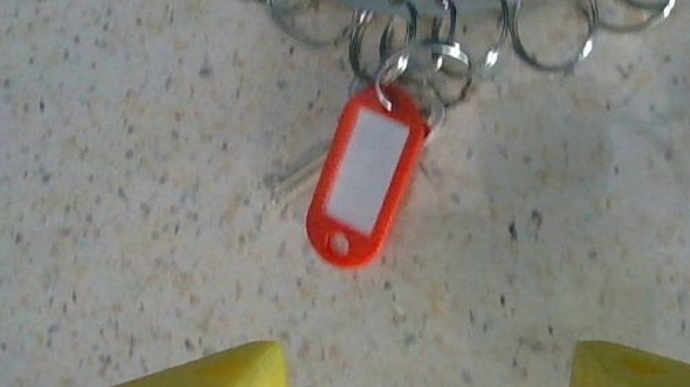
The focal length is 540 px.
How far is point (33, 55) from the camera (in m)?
0.159
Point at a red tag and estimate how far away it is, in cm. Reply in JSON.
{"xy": [377, 145], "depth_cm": 13.3}
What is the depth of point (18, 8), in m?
0.159
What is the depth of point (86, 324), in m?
0.161
